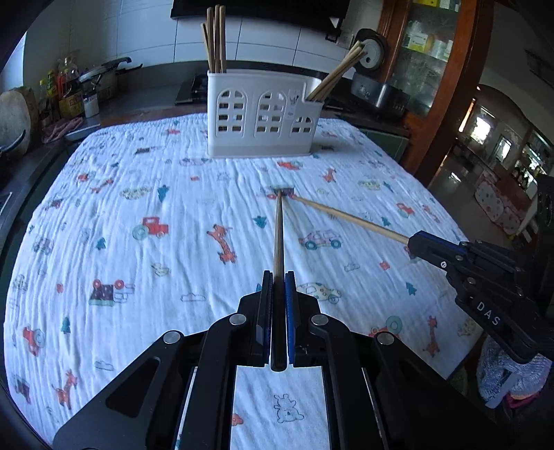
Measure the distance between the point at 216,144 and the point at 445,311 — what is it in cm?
41.4

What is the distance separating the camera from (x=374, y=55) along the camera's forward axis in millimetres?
868

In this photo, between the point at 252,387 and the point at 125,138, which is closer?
the point at 252,387

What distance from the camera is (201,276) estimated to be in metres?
0.188

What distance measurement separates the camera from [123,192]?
9.57 inches

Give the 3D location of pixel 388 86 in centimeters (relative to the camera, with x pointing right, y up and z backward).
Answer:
(52.8, 66.5, -77.8)

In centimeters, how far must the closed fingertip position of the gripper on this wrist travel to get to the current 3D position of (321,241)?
12.3

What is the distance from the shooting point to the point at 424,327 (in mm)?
178

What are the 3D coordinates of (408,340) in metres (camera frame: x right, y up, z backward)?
(0.133, -0.120, -0.168)

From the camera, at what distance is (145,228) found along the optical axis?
211 millimetres

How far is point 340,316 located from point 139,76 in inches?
49.11

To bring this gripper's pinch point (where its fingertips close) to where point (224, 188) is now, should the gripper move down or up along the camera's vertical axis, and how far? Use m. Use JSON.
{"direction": "up", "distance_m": 0.082}

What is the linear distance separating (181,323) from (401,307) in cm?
22.0

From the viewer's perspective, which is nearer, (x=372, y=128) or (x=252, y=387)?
(x=252, y=387)

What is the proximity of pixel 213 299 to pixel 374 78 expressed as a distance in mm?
1418

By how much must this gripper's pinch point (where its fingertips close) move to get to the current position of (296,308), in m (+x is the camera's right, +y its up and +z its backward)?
(0.007, -0.001, 0.046)

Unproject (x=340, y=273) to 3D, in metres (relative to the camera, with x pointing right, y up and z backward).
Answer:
(0.065, -0.053, -0.216)

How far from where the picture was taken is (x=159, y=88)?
74.7 centimetres

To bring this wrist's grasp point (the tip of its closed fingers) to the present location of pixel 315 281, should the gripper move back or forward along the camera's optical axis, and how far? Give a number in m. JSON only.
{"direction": "forward", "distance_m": 0.073}

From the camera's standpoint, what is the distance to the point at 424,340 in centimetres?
16.7

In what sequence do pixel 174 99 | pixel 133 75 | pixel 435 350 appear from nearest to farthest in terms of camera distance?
pixel 435 350
pixel 174 99
pixel 133 75

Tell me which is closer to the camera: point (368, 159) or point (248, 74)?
point (248, 74)

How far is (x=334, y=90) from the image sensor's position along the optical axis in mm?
1126

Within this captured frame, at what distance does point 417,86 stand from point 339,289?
1.304m

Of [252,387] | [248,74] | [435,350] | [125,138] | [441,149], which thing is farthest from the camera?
[441,149]

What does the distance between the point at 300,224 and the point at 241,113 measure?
0.623 feet

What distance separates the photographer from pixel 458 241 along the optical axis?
0.978 ft
